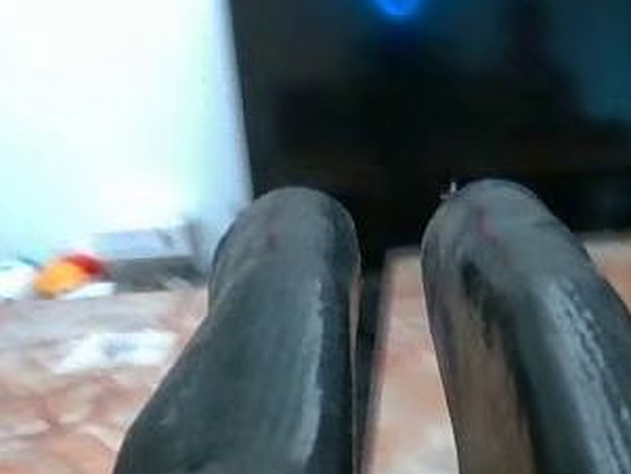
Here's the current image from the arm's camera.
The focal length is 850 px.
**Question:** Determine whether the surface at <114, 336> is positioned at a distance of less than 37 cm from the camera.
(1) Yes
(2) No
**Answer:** (2)

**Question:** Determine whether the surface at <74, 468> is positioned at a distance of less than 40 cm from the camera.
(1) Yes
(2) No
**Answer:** (2)

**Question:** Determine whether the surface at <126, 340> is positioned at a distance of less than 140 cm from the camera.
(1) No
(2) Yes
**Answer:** (2)

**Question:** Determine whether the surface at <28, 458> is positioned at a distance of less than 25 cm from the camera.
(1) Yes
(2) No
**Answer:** (2)

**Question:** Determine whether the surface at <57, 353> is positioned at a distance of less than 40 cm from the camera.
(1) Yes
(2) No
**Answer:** (2)

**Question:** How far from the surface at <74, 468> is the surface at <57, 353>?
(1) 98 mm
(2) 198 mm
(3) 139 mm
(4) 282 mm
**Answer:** (4)

